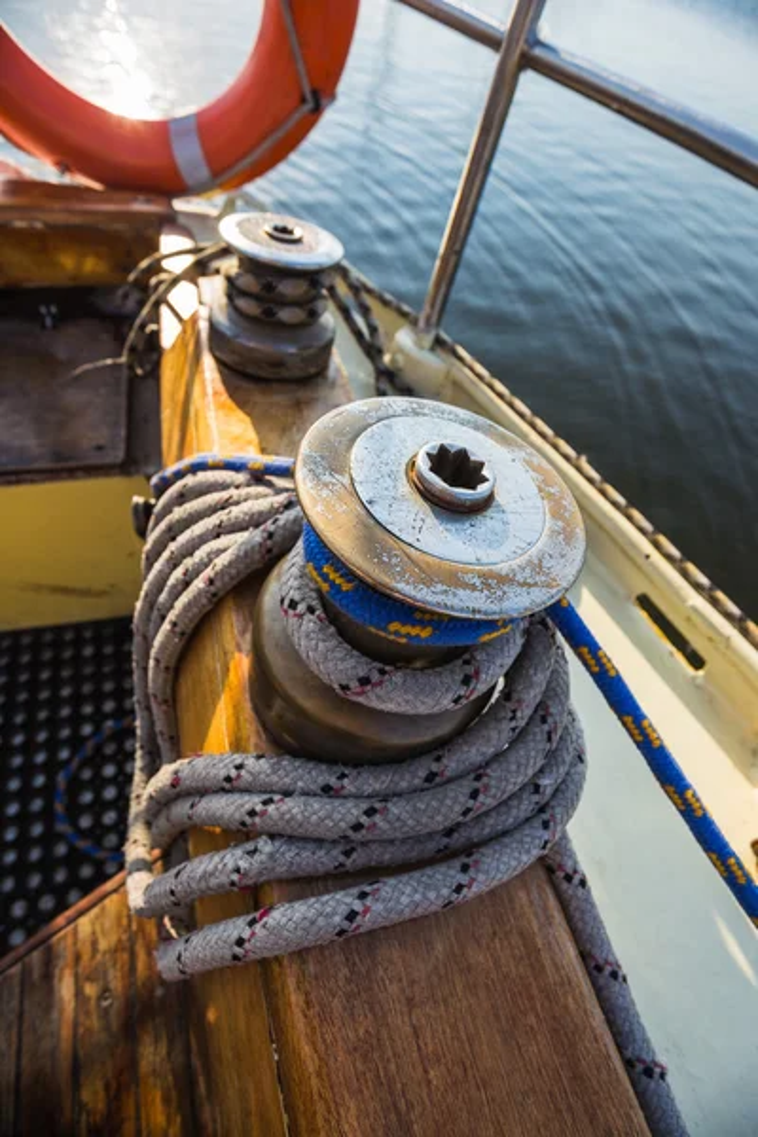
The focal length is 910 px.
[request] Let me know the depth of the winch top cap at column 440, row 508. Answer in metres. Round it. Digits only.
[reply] 0.35
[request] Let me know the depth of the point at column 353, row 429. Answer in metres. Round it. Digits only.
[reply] 0.38
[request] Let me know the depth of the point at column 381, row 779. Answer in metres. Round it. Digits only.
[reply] 0.40
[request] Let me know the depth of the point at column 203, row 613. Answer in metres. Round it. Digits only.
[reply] 0.50
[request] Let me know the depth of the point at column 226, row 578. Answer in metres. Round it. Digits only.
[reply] 0.49
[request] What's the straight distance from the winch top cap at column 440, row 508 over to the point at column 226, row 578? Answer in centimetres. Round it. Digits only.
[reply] 17
